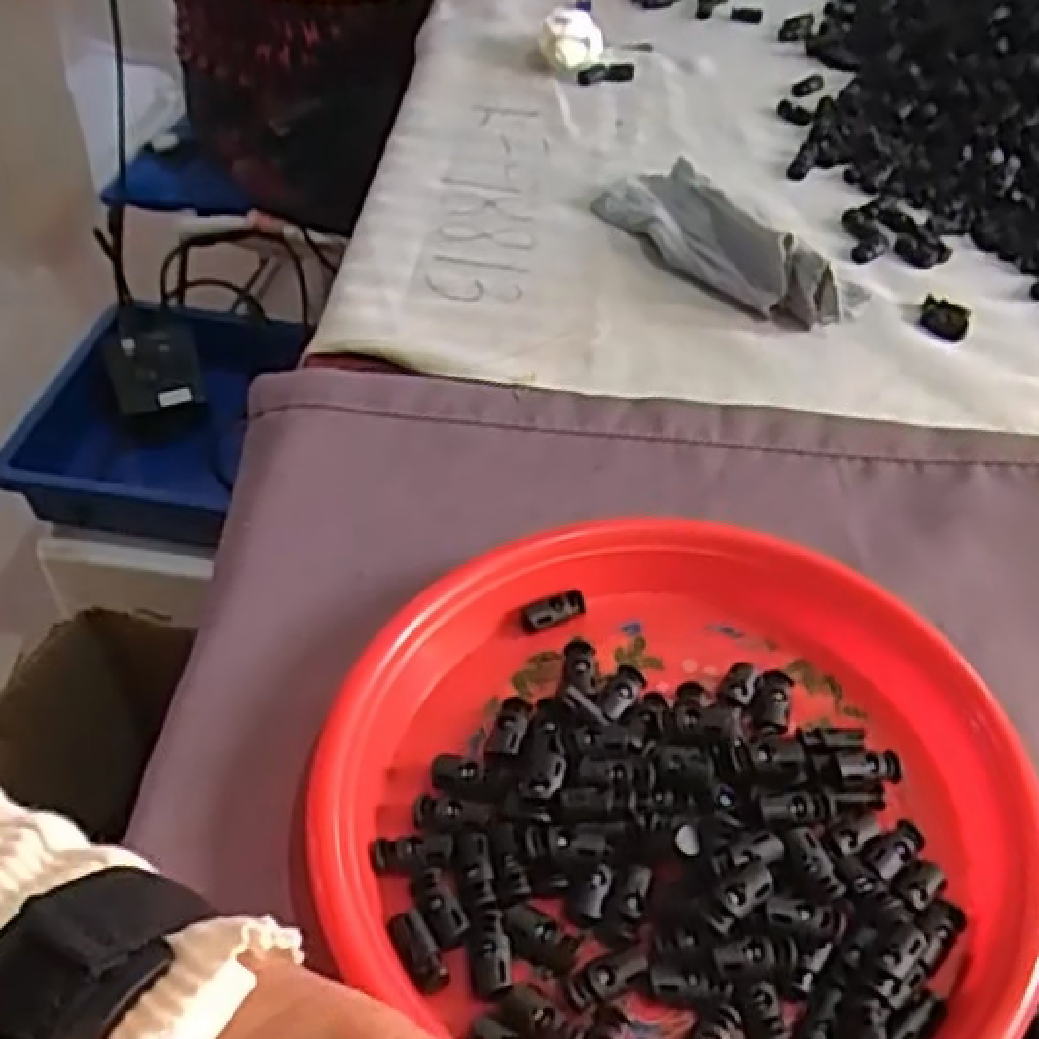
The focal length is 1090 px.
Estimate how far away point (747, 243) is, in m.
0.64
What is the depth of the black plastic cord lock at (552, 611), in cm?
46.4
